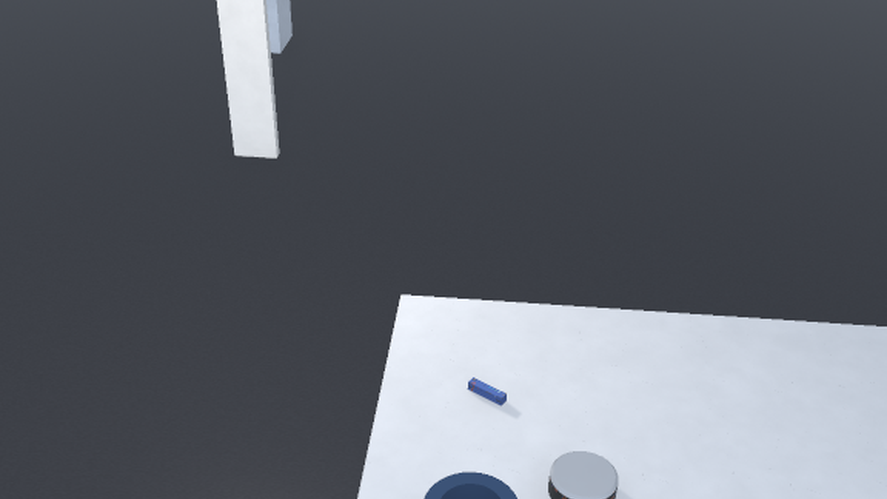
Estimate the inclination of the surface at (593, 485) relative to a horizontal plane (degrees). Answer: Approximately 0°.
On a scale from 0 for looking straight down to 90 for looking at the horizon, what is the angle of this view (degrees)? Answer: Approximately 58°.
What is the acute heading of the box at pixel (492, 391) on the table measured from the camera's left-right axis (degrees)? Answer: Approximately 37°.
